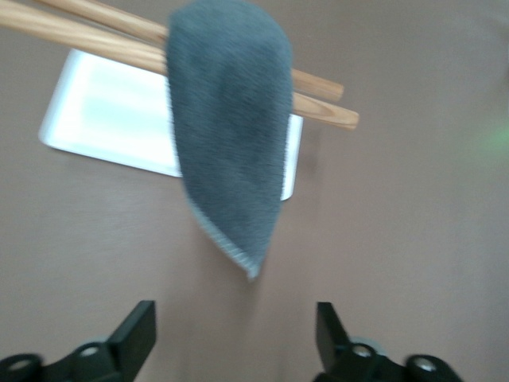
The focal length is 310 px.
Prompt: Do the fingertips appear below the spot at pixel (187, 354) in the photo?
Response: No.

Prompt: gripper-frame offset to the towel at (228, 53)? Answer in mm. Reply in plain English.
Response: Seen from the gripper's frame, the fingertips reach the towel at (228, 53) by moving 5 millimetres left, 138 millimetres up and 16 millimetres forward.

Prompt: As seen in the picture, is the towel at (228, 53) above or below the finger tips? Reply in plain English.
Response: The towel at (228, 53) appears above the finger tips in the picture.

